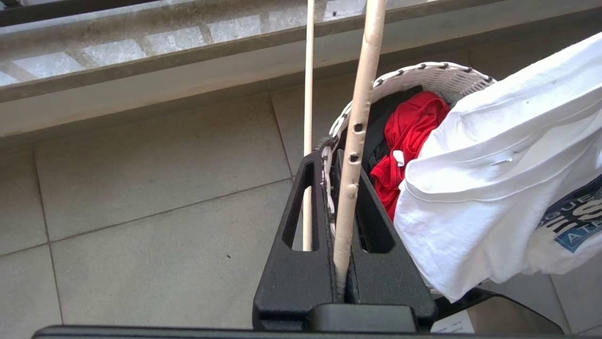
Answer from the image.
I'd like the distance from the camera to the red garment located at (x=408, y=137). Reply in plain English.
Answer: Looking through the camera, the red garment located at (x=408, y=137) is about 47.0 centimeters away.
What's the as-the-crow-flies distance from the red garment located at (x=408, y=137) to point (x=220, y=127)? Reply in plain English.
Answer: A string stretched from the red garment located at (x=408, y=137) to point (x=220, y=127) would measure 50.2 centimeters.
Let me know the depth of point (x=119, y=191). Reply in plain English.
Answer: Point (x=119, y=191) appears at a camera distance of 74.9 centimeters.
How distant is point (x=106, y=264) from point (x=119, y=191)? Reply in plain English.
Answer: The estimated distance from point (x=106, y=264) to point (x=119, y=191) is 17.5 centimeters.
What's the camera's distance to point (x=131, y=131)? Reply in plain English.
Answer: The camera sees point (x=131, y=131) at a depth of 76.9 centimeters.
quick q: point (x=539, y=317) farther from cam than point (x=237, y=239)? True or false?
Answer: false
